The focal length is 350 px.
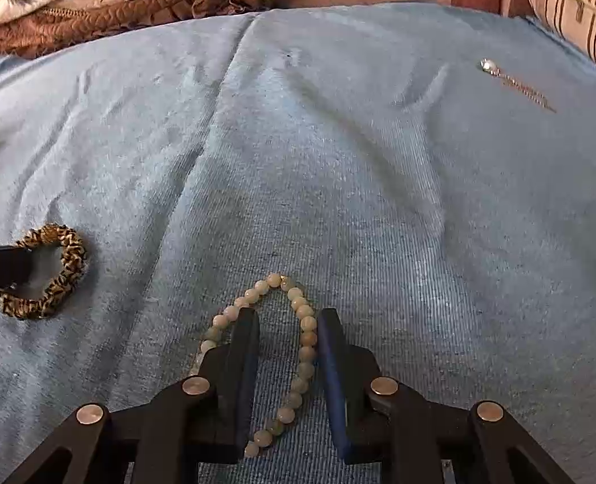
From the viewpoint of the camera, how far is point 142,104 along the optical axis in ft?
0.808

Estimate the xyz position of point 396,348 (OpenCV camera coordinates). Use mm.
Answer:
(36, 39, 120)

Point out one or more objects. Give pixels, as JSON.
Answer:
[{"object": "pale bead bracelet", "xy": [305, 355]}, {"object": "chain", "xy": [512, 82]}]

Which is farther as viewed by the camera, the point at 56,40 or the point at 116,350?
the point at 56,40

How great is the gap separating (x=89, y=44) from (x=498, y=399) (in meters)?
0.591

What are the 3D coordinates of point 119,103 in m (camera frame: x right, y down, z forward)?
(-0.151, -0.116, 0.252)

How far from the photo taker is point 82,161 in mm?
205

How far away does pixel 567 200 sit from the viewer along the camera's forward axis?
15.8 cm

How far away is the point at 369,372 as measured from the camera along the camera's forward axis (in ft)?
0.296

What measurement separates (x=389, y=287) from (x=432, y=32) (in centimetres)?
32.8

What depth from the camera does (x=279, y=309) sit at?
0.134 meters

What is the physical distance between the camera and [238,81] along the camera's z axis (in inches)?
10.08

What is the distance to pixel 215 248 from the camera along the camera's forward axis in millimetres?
155

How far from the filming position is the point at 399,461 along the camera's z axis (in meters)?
0.059

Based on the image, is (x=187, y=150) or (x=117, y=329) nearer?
(x=117, y=329)

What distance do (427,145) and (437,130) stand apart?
20 millimetres

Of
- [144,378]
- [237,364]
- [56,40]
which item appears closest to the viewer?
[237,364]

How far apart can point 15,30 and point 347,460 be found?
0.749m
